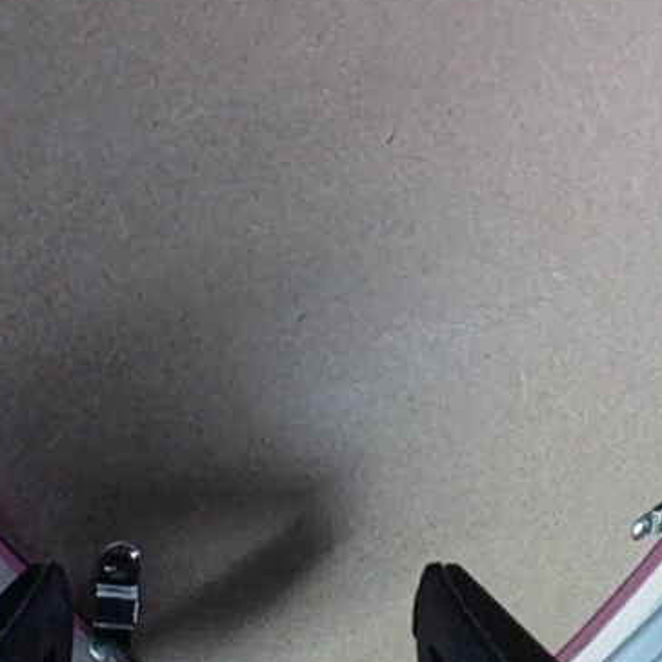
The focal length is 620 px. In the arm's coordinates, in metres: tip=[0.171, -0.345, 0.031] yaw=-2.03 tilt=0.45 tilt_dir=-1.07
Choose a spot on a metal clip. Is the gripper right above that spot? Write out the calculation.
Metal clip: pixel (115, 582)
Spot straight below the gripper: (222, 555)
Gap right in the picture ≈ -0.021 m
Gap up in the picture ≈ -0.003 m
Picture right, in the arm's axes = (cos(yaw), sin(yaw)) = (cos(-2.03), sin(-2.03)) = (-0.443, -0.896)
Picture up, in the arm's axes = (-sin(yaw), cos(yaw)) = (0.896, -0.443)
Move = gap right × picture right + gap up × picture up = -0.021 × (-0.443, -0.896) + (-0.003) × (0.896, -0.443) = (0.007, 0.020) m
Goal = tip + move = (0.171, -0.345) + (0.007, 0.020) = (0.178, -0.325) m
Distance to move = √(0.007² + 0.020²) = 0.021 m
Lined up (within 0.02 m)? 0.021 ≥ 0.02, so no
